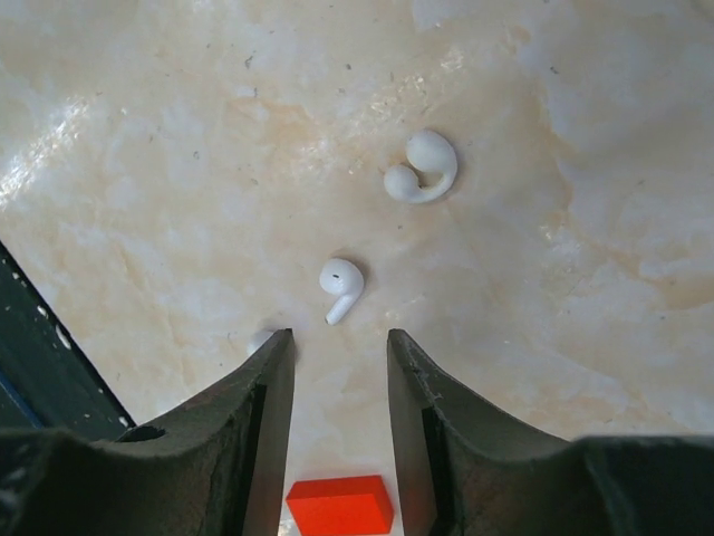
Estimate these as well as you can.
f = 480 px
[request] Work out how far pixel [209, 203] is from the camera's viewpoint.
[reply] 214 mm.
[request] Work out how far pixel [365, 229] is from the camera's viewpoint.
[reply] 198 mm.
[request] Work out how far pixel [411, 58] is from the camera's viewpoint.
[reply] 171 mm.
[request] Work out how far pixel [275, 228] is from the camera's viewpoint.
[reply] 209 mm.
